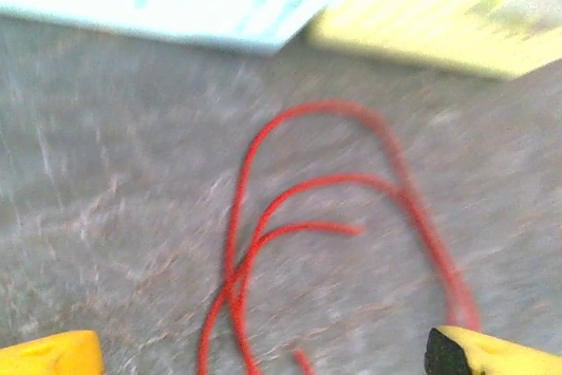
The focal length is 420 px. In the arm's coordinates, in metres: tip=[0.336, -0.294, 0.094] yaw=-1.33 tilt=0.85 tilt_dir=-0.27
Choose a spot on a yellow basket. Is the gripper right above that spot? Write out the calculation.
Yellow basket: at (500, 10)
Where the gripper would land: (162, 333)
Gap right in the picture ≈ 0.131 m
Gap up in the picture ≈ 0.143 m
Picture right, in the arm's axes = (cos(yaw), sin(yaw)) = (cos(-1.33), sin(-1.33)) = (0.238, -0.971)
Picture up, in the arm's axes = (-sin(yaw), cos(yaw)) = (0.971, 0.238)
Move = gap right × picture right + gap up × picture up = 0.131 × (0.238, -0.971) + 0.143 × (0.971, 0.238) = (0.170, -0.093) m
Goal = tip + move = (0.336, -0.294) + (0.170, -0.093) = (0.506, -0.387) m
Length of the move = √(0.170² + (-0.093)²) = 0.194 m
Lined up (within 0.02 m)? 0.194 ≥ 0.02, so no
